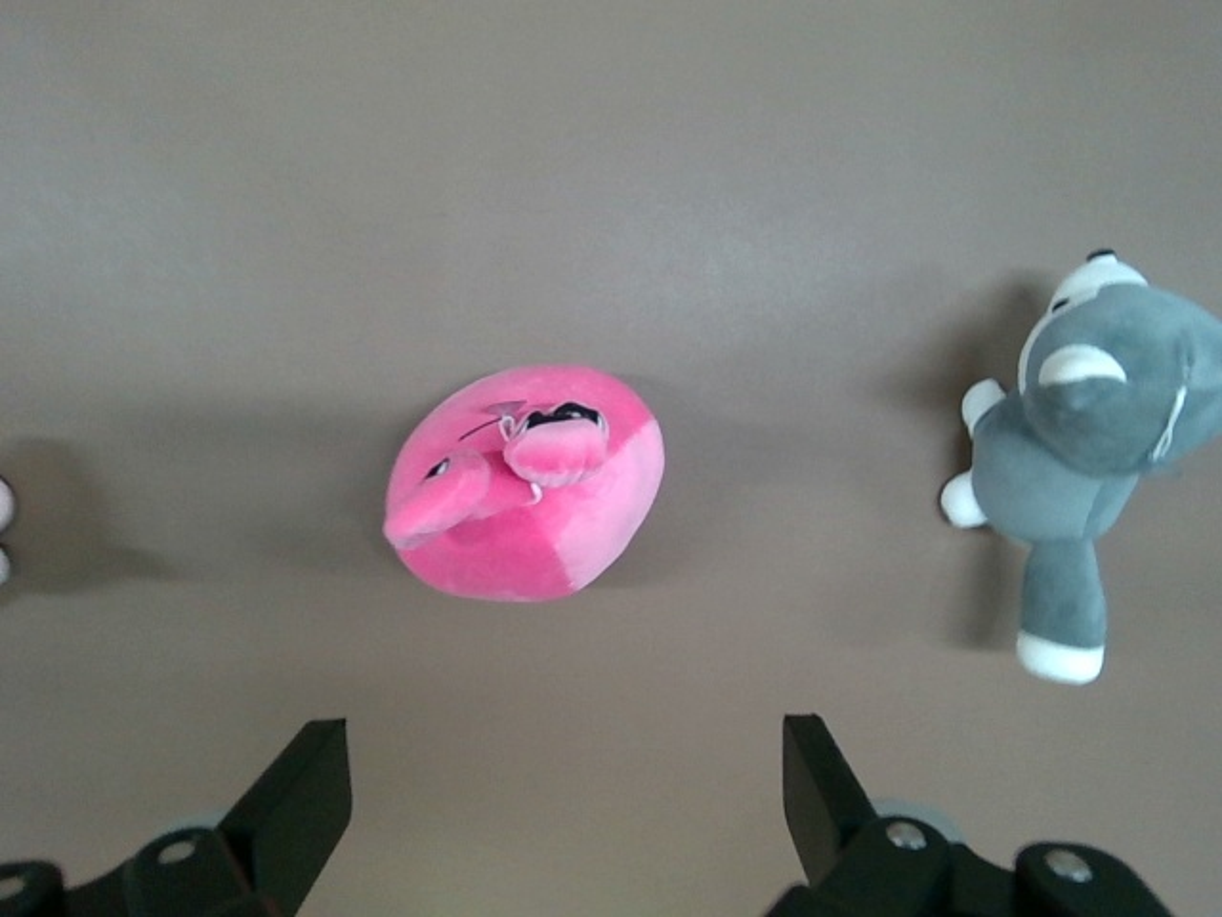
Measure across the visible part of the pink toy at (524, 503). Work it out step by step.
Physical size ~ 14.6 cm
Edge pixels: (524, 367), (524, 600)
Size in the image = 600 - 367 = 233 px
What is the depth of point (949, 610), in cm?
58.5
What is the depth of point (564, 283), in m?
0.539
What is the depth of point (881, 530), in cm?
57.4
